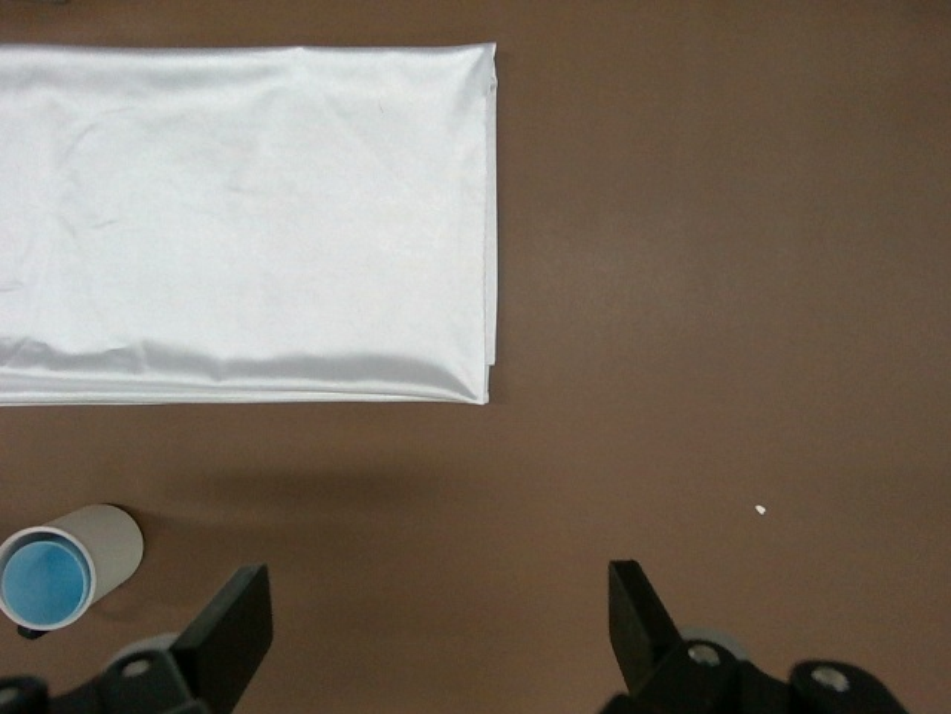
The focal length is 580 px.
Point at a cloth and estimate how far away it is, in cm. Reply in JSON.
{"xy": [235, 223], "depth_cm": 57.7}
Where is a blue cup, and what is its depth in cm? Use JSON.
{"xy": [45, 580], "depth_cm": 50.0}
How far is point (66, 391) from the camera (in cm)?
58.3
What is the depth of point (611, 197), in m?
0.571
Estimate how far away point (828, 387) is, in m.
0.575
